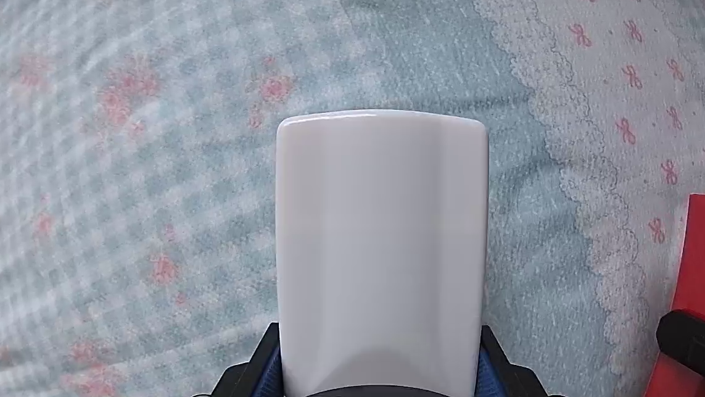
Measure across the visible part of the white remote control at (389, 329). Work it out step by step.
Physical span: about 5.5 cm
Edge pixels: (279, 329), (480, 329)
Span in pixels = 480 - 279 = 201 px
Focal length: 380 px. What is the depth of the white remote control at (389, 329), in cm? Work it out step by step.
Depth = focal length * physical span / span in pixels = 380 * 5.5 / 201 = 10.4 cm
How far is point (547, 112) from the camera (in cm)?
17.6
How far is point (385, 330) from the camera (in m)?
0.101
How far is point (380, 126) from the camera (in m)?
0.096
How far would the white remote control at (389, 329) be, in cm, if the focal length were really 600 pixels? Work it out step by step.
Depth = focal length * physical span / span in pixels = 600 * 5.5 / 201 = 16.4 cm
